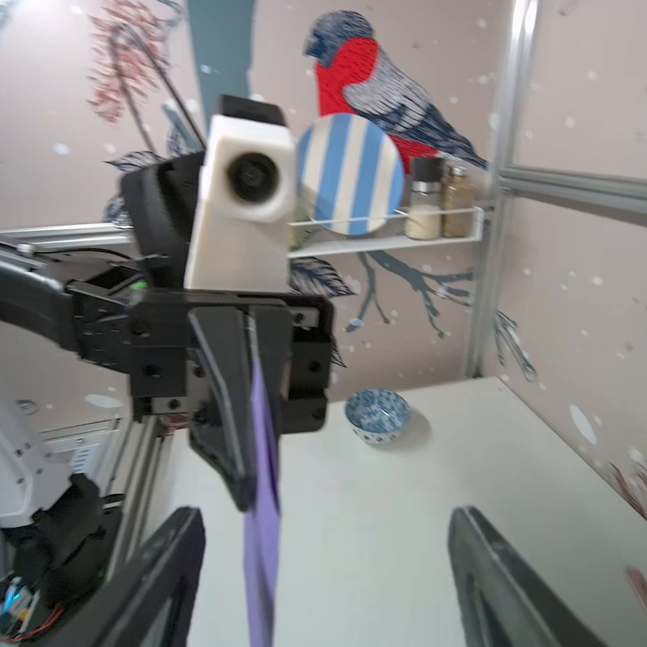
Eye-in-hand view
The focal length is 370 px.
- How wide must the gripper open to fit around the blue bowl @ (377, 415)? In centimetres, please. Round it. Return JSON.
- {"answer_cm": 11}
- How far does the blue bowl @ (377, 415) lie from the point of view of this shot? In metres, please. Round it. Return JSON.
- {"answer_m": 0.72}
